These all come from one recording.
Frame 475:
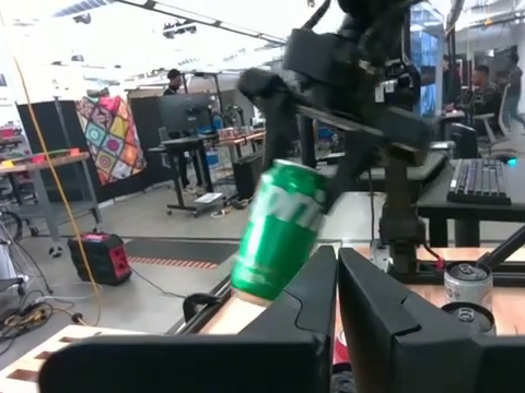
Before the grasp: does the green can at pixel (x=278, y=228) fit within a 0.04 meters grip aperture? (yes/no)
No.

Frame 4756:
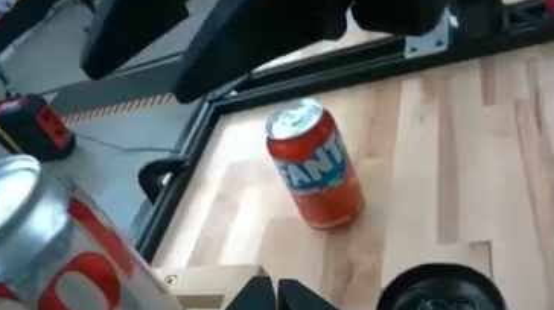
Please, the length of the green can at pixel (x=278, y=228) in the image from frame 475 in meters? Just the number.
0.115

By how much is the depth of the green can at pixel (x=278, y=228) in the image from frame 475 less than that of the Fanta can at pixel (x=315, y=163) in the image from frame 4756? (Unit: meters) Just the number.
0.146

